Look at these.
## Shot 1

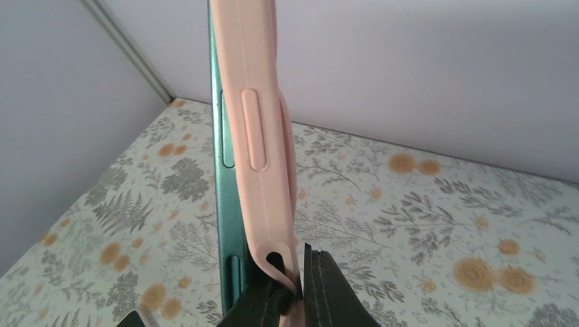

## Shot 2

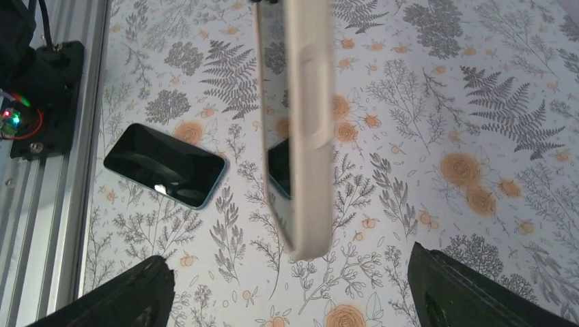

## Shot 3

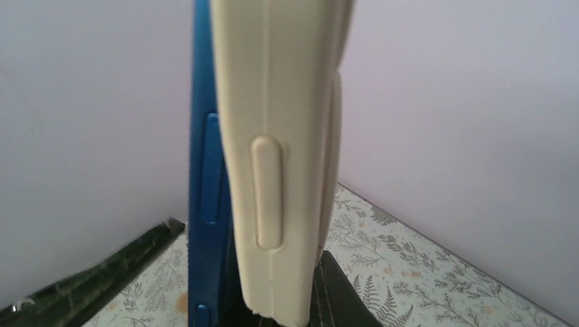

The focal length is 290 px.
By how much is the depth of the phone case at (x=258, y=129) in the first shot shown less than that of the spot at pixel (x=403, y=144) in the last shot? 38.5 cm
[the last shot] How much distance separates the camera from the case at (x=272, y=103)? approximately 4.0 cm
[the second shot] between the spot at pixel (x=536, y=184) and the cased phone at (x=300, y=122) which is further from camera the spot at pixel (x=536, y=184)
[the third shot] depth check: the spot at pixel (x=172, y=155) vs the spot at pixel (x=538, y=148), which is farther the spot at pixel (x=172, y=155)
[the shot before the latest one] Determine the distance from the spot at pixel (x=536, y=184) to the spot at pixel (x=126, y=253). approximately 47.1 cm
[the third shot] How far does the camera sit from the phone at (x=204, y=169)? approximately 4.9 cm
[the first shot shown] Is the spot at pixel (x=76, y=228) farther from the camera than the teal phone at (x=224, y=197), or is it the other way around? the spot at pixel (x=76, y=228)
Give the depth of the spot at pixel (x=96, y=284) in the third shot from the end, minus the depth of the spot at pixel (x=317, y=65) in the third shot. 45.2 cm
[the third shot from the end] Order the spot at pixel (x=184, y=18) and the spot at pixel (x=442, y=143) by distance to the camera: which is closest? the spot at pixel (x=442, y=143)
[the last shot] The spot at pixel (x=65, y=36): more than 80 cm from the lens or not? nope
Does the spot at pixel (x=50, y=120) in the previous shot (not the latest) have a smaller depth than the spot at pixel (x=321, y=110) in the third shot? nope
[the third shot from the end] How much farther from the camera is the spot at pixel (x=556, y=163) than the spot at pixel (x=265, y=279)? approximately 28.9 cm
